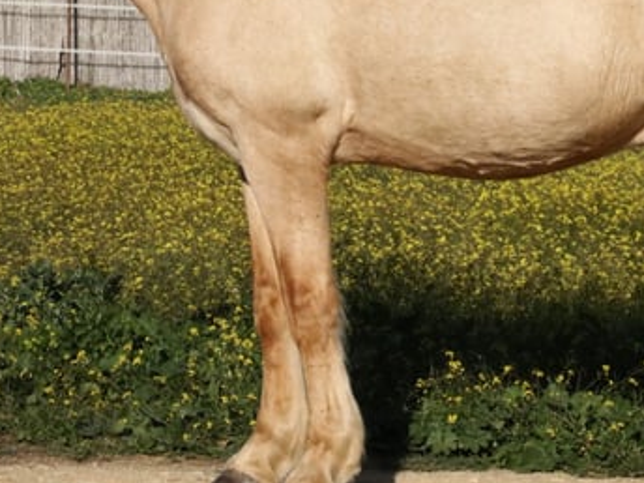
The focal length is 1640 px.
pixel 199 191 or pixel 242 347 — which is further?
pixel 199 191

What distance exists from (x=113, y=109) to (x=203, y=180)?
6557mm

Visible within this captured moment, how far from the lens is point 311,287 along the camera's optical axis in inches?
225

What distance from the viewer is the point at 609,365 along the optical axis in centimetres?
731

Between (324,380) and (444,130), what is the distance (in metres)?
0.98

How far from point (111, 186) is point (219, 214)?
1870 mm

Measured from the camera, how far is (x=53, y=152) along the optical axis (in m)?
14.4

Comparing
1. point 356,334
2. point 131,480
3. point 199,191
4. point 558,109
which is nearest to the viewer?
point 558,109

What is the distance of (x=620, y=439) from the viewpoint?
6.70m

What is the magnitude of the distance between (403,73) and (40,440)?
250 cm

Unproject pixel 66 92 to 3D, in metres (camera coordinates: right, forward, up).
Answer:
(-3.55, 22.91, 2.07)

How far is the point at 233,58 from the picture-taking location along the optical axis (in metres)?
5.63

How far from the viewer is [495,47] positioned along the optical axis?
540 centimetres

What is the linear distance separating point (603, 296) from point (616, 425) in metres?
1.73

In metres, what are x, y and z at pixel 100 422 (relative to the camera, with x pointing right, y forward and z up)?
(-0.93, 7.04, -0.76)

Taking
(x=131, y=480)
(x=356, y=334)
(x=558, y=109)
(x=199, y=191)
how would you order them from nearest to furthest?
(x=558, y=109) < (x=131, y=480) < (x=356, y=334) < (x=199, y=191)

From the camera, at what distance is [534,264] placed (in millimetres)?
8861

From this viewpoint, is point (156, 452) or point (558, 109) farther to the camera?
point (156, 452)

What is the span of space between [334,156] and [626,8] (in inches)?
45.2

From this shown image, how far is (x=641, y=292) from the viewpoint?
8.37 meters

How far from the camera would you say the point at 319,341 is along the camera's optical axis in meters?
5.75

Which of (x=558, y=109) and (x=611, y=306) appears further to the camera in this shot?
(x=611, y=306)

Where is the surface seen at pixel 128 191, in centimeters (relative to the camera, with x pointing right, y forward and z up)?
(-142, 1211, 37)
